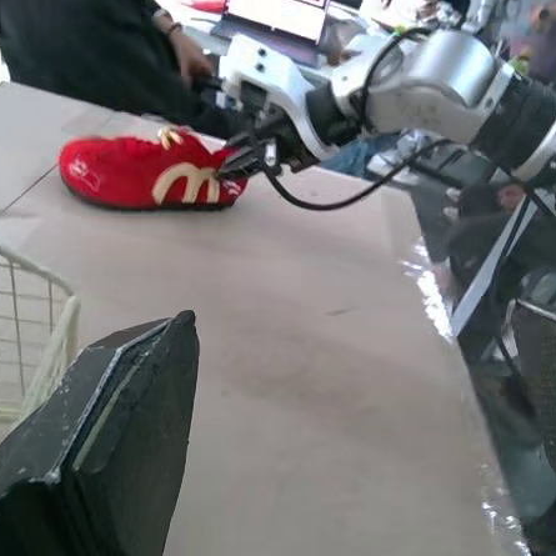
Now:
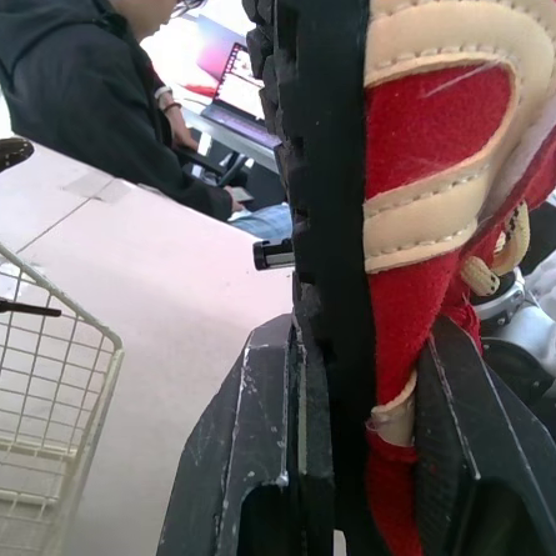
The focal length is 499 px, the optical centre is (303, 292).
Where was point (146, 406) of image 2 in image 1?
hidden
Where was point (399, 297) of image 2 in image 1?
moved
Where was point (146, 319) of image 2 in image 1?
[154, 258]
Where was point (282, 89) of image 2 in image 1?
moved
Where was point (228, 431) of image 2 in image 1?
on the gripper
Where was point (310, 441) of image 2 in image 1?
on the gripper
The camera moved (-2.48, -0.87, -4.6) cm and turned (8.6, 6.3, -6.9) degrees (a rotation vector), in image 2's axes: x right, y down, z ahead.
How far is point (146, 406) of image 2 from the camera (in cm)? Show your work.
Same point in image 1: hidden, so can't triangulate
Depth: about 33.2 cm
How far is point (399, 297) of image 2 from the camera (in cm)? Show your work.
Same point in image 1: it moved, so can't triangulate
Depth: about 6.5 cm
